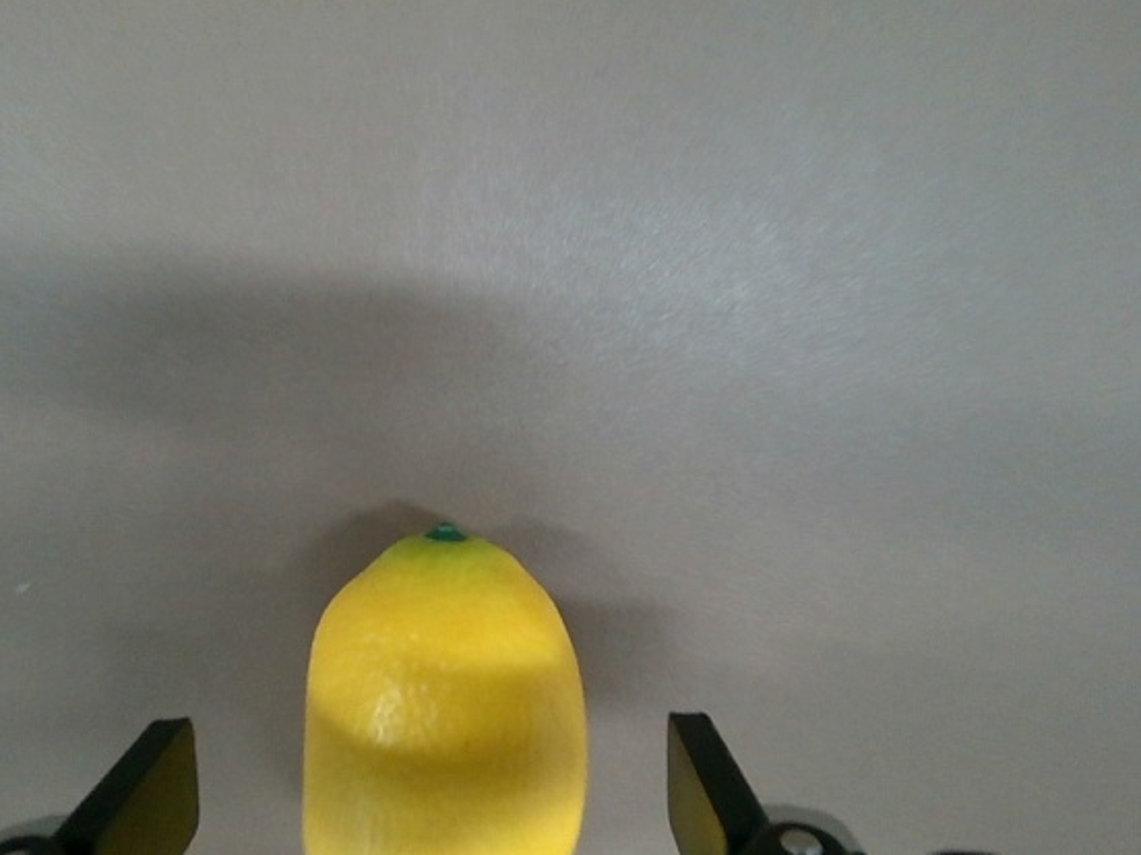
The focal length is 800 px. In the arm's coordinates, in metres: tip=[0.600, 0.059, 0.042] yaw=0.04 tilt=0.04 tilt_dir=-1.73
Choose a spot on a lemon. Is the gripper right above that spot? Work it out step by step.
Lemon: pixel (445, 725)
Spot straight below the gripper: (432, 729)
Offset right in the image ≈ 0.003 m
Offset up in the image ≈ 0.009 m
Image right, in the arm's axes = (cos(yaw), sin(yaw)) = (cos(0.04), sin(0.04)) = (0.999, 0.040)
Image up, in the arm's axes = (-sin(yaw), cos(yaw)) = (-0.040, 0.999)
Move = offset right × image right + offset up × image up = 0.003 × (0.999, 0.040) + 0.009 × (-0.040, 0.999) = (0.003, 0.009) m
Target = tip + move = (0.600, 0.059) + (0.003, 0.009) = (0.603, 0.068) m
Length of the move = √(0.003² + 0.009²) = 0.009 m
Lined up (within 0.02 m)? 0.009 < 0.02, so yes
